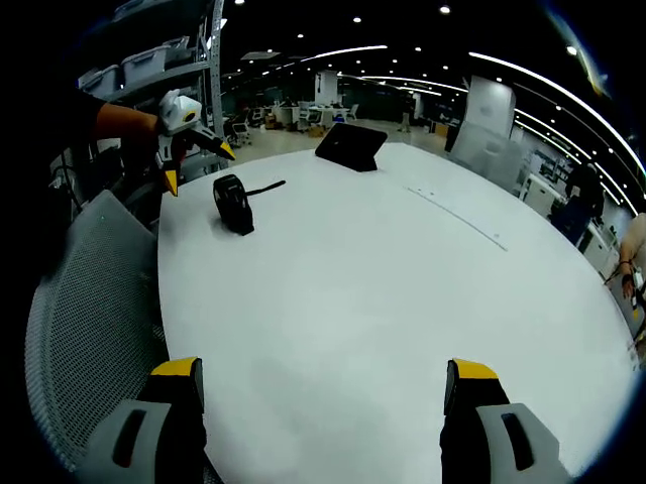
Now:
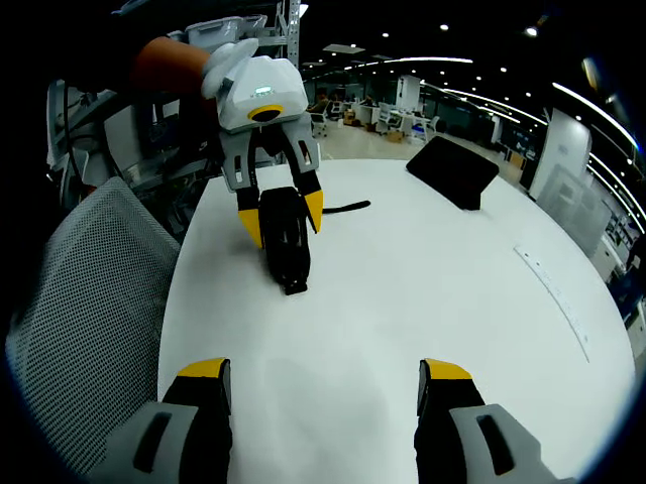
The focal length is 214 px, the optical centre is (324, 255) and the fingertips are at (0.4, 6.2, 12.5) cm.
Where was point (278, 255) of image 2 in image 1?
[231, 214]
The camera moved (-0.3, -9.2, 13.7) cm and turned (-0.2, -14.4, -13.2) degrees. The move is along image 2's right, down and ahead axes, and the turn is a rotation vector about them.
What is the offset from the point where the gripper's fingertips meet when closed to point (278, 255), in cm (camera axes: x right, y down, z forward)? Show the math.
In image 1: (231, 214)
Lens distortion: too large to triangulate
Depth ≈ 21.0 cm
Right of the camera ≈ -4.7 cm
Down from the camera ≈ 0.0 cm
Offset = (right, down, depth) − fingertips = (-4.7, 0.0, 21.0) − (0.4, 6.2, 12.5) = (-5.1, -6.2, 8.5) cm
Between the fingers? no
